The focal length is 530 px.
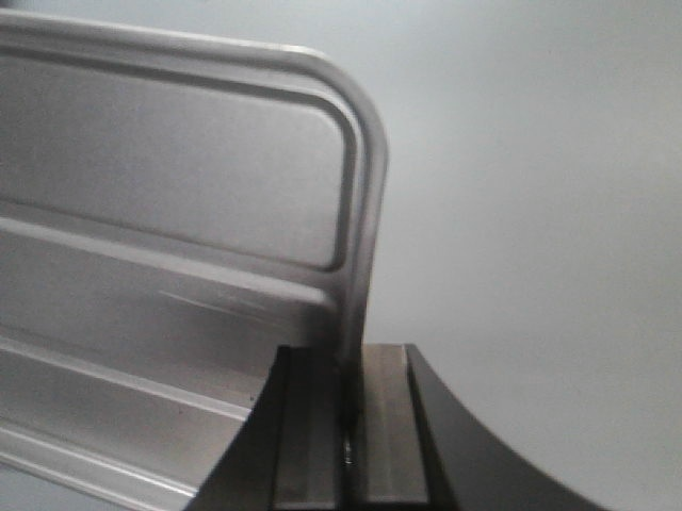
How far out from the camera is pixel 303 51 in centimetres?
10.5

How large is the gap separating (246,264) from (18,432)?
0.110 m

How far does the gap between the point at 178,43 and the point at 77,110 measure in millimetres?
34

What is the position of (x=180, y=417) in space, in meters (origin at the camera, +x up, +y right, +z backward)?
(-0.049, -0.044, -0.145)

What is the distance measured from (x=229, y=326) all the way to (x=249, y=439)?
4.9cm

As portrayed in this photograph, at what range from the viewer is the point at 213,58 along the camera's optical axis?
105 millimetres

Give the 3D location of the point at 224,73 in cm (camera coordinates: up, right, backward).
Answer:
(3.3, -2.3, -10.7)

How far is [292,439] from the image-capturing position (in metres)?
0.085

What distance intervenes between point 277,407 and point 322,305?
1.15 inches

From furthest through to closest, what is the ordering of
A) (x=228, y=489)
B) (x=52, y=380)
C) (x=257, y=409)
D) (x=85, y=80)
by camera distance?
1. (x=52, y=380)
2. (x=85, y=80)
3. (x=257, y=409)
4. (x=228, y=489)

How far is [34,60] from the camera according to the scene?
4.79 inches

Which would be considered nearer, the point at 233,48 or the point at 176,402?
the point at 233,48

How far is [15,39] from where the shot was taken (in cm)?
11.8

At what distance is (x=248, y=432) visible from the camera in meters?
0.085

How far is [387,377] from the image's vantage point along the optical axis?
0.105 meters

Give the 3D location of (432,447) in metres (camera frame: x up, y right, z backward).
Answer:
(-0.031, 0.013, -0.078)

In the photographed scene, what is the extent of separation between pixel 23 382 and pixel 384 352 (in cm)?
11.9

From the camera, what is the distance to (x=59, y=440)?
0.166 metres

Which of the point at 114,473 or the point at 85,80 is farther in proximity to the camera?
the point at 114,473

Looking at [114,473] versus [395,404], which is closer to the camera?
[395,404]

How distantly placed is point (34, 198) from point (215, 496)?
0.333ft

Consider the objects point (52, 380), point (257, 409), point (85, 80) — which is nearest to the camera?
point (257, 409)

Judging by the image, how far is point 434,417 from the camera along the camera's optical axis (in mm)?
86
